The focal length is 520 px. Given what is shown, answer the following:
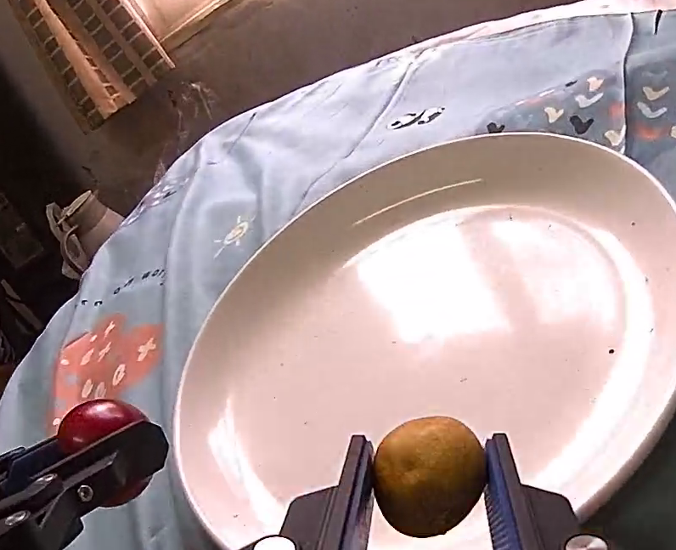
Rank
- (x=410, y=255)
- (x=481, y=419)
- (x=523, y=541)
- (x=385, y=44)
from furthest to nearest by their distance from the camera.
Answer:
(x=385, y=44), (x=410, y=255), (x=481, y=419), (x=523, y=541)

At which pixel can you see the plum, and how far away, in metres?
[97, 424], 0.174 metres

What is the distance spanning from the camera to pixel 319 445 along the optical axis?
22.8 cm

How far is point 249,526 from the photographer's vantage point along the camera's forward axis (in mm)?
192

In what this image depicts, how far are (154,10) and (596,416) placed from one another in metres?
1.402

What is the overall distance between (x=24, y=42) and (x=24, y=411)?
134.9 cm

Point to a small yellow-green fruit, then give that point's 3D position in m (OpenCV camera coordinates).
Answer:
(430, 475), at (0.018, 0.041, 0.100)

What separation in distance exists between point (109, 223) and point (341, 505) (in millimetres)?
1112

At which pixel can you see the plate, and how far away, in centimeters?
(441,309), 25.0 centimeters

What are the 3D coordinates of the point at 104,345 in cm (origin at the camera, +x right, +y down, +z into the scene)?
(-21.1, 5.8, 43.2)

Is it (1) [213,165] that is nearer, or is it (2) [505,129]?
(2) [505,129]

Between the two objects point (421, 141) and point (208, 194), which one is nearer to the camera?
point (421, 141)

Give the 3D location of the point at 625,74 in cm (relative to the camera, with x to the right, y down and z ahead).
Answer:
(17.1, -13.0, 27.2)

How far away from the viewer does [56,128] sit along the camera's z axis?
4.815 ft

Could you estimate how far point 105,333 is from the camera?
1.476ft

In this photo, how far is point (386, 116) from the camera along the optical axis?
0.471 metres

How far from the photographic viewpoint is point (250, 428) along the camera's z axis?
0.257 meters

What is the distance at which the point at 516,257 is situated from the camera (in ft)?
0.803

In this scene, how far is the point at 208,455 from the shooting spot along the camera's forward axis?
0.768 feet

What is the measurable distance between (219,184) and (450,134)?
10.76 inches
